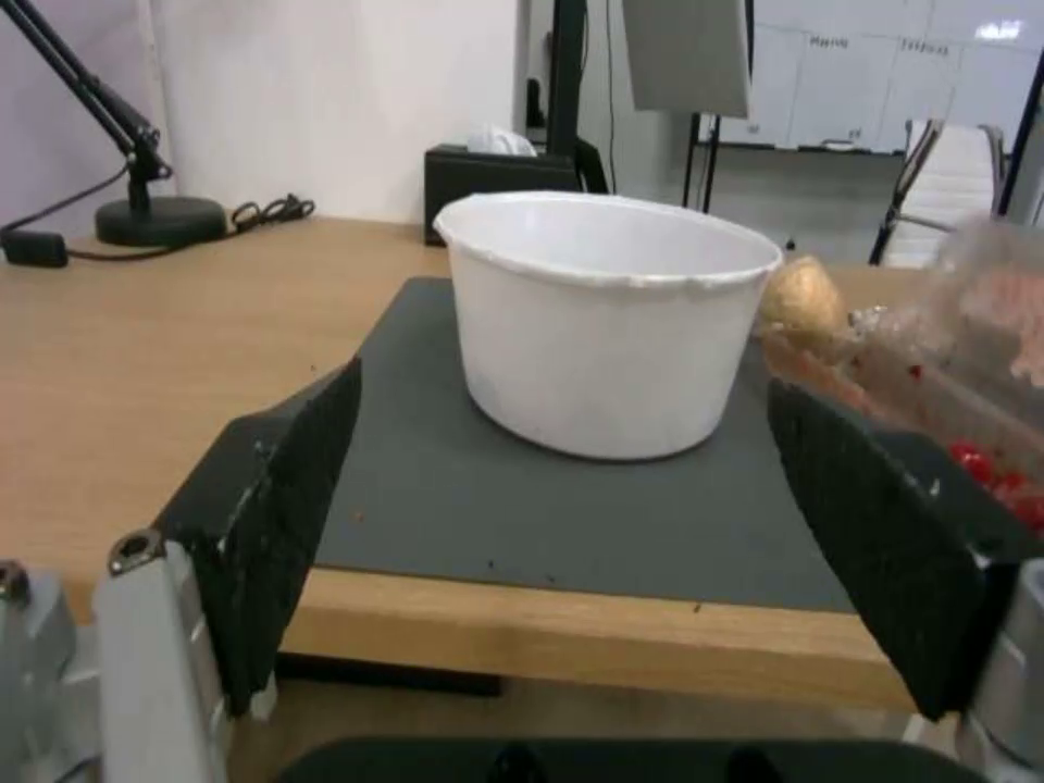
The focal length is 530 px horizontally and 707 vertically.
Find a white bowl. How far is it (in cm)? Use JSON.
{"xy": [607, 308], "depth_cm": 27.1}
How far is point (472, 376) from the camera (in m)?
0.350
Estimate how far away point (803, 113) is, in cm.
268.9
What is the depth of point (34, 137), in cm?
78.6
